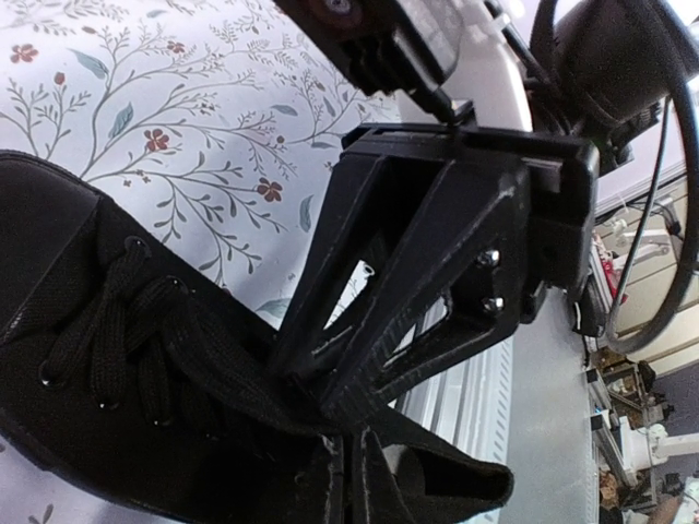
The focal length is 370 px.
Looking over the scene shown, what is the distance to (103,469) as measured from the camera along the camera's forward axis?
0.079 m

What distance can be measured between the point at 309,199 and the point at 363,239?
4.93 inches

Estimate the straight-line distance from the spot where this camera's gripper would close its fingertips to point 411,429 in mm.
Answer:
59

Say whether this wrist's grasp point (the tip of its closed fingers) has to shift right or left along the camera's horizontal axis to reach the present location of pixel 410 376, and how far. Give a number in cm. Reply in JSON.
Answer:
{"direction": "right", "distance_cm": 1.9}

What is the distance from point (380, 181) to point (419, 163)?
0.049 ft

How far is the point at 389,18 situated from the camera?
7.7cm

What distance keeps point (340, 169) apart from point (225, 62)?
6.90 inches

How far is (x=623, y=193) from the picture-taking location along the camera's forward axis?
599mm

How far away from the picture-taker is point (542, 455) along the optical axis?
341mm

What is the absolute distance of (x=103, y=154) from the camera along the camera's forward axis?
146 mm

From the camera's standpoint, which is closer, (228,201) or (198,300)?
(198,300)

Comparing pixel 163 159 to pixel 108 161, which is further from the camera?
pixel 163 159

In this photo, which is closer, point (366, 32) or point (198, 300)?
point (366, 32)

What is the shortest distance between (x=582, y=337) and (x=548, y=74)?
0.768 meters

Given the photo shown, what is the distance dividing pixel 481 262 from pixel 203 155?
0.157 metres

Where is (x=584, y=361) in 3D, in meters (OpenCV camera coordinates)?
(0.504, 0.221, 0.656)

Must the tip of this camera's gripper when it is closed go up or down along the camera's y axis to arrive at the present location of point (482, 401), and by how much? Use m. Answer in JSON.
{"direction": "down", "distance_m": 0.071}

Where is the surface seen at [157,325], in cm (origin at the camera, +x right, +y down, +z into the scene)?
(-5.3, 1.9, 9.4)

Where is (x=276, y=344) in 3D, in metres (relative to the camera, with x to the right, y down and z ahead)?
(-0.021, 0.026, 0.108)

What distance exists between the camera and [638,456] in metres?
0.624

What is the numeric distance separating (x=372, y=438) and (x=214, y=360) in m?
0.045

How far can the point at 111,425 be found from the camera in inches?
3.29

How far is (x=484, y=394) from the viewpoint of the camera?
29.5cm

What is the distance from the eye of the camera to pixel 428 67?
0.092 meters

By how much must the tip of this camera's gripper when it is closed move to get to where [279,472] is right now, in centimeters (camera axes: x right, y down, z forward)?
(-2.1, 1.3, 0.5)

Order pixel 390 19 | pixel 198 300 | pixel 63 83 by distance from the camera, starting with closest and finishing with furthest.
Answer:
pixel 390 19 < pixel 198 300 < pixel 63 83

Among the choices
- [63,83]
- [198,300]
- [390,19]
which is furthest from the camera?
[63,83]
